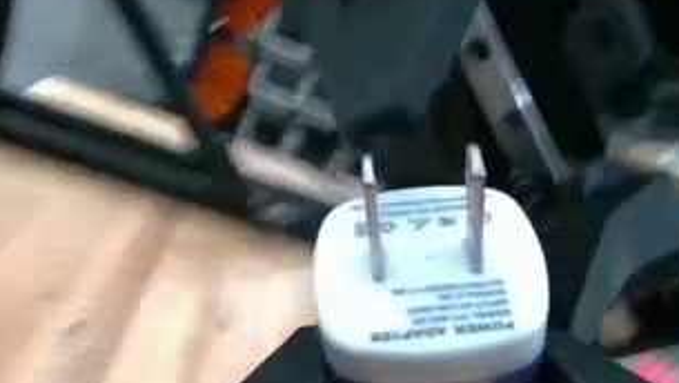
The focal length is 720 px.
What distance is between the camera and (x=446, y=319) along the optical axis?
8.3 cm

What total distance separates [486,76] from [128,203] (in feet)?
1.440

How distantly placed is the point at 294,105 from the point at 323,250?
2212 millimetres

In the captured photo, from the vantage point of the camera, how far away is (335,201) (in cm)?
66.5

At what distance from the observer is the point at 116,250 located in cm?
50.0

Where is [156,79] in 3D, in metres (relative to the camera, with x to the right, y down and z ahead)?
(-0.139, -0.085, 0.558)

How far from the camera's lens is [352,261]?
9.0cm

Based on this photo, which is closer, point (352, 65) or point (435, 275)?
point (435, 275)

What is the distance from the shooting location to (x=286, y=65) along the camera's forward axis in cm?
234.4

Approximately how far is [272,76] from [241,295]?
1908mm

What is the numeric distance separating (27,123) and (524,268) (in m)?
0.579

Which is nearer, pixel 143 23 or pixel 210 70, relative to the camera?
pixel 143 23

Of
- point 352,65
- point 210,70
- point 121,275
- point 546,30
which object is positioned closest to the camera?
point 352,65

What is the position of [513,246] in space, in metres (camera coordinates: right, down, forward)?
(0.022, 0.007, 0.090)

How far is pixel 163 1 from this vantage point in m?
2.631

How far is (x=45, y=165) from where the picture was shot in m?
0.570

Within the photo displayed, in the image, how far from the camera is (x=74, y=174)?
57.2 cm

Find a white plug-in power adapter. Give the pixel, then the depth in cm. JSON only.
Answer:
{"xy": [430, 310], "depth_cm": 8.4}
